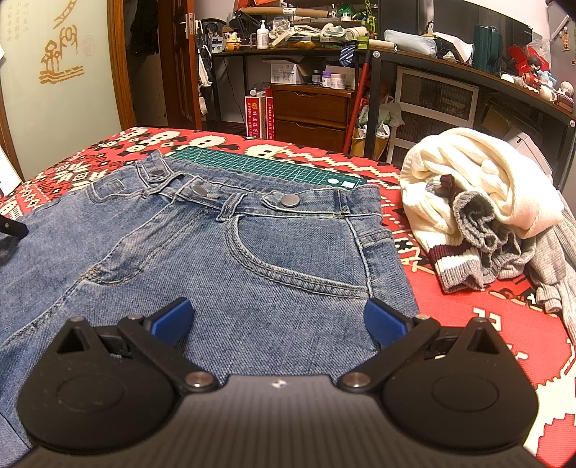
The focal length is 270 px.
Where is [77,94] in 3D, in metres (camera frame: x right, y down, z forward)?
(-1.058, -0.748, 0.957)

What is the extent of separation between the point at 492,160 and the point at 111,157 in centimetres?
57.2

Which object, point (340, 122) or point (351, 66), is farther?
point (340, 122)

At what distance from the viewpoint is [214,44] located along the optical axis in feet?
4.856

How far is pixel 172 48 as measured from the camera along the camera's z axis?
6.181ft

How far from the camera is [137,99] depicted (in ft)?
7.731

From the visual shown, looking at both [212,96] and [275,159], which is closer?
[275,159]

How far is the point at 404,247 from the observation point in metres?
0.212

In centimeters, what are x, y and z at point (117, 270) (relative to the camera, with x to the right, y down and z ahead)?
(-12.1, 2.6, 17.5)

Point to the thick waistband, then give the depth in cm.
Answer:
(310, 202), 24.2 cm

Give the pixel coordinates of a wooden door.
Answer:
(182, 61)

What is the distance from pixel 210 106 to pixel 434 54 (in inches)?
59.38

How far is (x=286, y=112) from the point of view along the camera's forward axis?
1.443m

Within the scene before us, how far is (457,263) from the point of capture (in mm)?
167

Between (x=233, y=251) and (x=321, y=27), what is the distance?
160.8 cm

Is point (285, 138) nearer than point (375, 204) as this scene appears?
No

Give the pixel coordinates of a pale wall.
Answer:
[54, 108]

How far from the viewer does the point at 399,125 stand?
1251mm

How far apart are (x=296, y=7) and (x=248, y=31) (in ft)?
1.146

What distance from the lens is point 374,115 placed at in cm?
104.6
